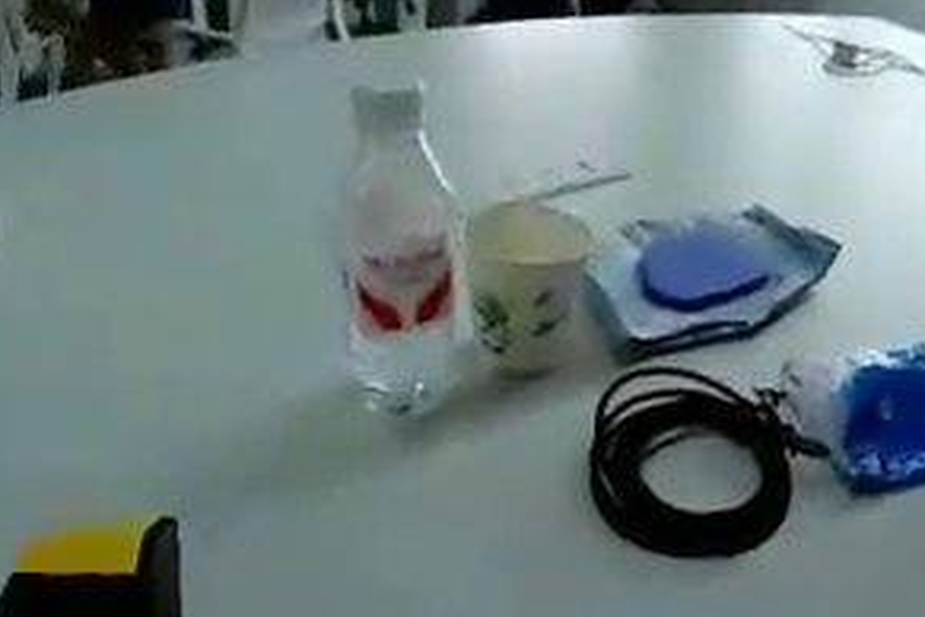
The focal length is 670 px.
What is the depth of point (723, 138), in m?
0.76
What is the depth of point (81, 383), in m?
0.34
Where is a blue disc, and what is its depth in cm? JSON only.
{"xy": [704, 265], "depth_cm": 48.4}
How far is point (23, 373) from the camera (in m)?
0.33
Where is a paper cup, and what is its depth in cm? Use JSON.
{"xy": [532, 310], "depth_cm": 36.2}
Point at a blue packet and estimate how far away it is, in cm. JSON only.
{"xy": [907, 415], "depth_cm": 35.4}
